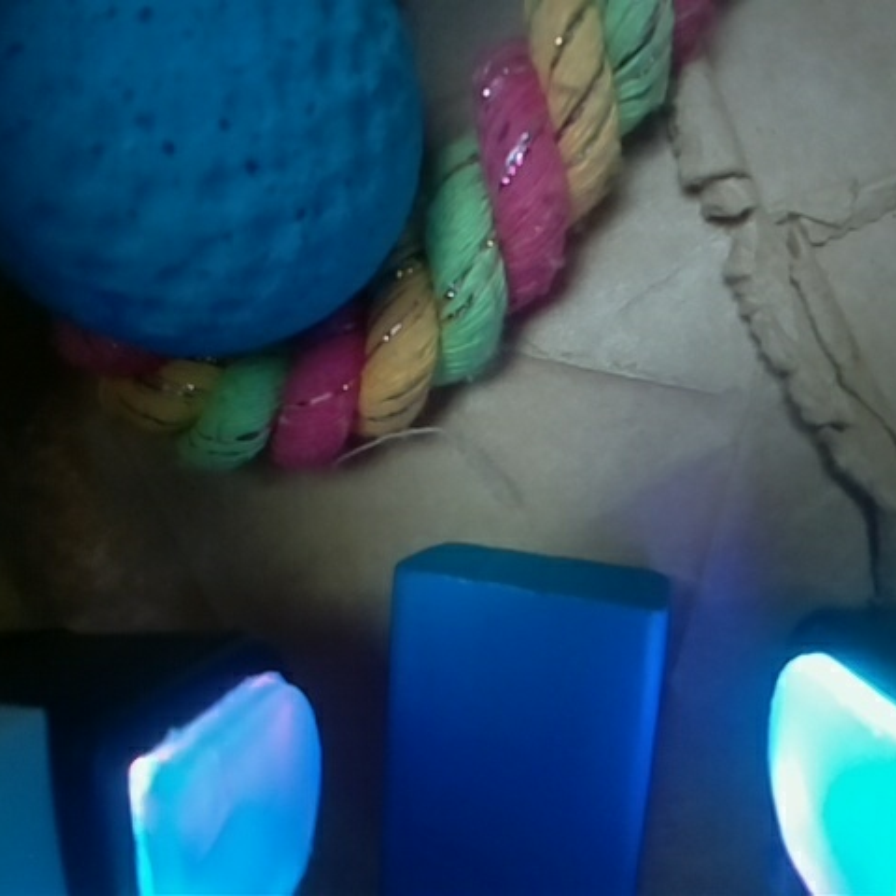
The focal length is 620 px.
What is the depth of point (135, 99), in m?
0.04
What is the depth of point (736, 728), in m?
0.08
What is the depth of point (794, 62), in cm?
7.5
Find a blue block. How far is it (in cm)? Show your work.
Location: (525, 654)
Edge pixels: (388, 719), (653, 728)
Size in pixels = sqrt((653 - 388)**2 + (728 - 719)**2) = 265 px
Real size ~ 3.3 cm
Depth = focal length * real size / size in pixels = 620 * 3.3 / 265 = 7.7 cm
